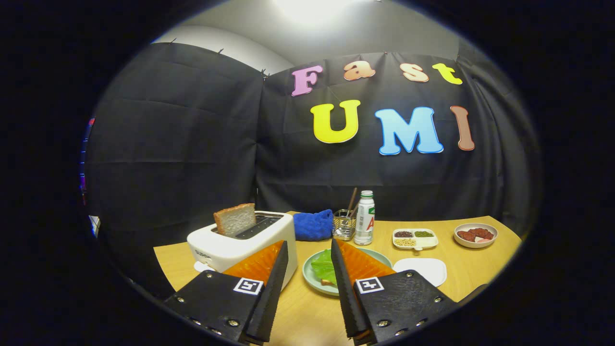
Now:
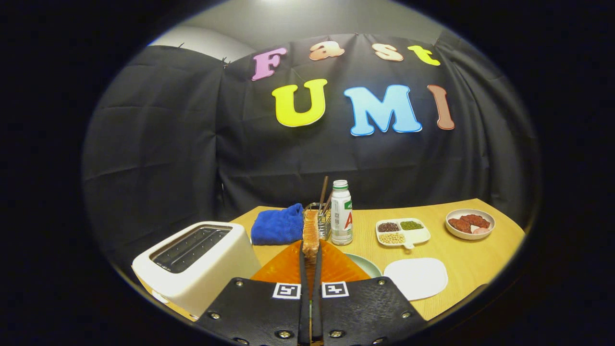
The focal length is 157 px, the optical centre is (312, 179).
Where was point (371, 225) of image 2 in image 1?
[389, 232]
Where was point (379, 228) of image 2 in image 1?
[396, 235]
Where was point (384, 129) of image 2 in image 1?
[409, 149]
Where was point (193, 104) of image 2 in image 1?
[236, 112]
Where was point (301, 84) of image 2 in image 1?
[337, 103]
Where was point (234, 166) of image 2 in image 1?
[271, 173]
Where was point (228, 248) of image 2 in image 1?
[279, 229]
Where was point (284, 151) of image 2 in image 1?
[319, 163]
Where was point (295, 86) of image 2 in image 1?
[331, 105]
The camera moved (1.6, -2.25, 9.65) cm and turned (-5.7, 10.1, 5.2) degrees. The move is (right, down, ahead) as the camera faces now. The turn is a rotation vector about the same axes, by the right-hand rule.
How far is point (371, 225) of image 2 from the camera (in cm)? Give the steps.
Match in image 1: (389, 232)
Lens distortion: too large to triangulate
Estimated depth ≈ 49.6 cm
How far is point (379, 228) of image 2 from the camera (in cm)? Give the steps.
Match in image 1: (396, 235)
Lens distortion: too large to triangulate
Estimated depth ≈ 43.9 cm
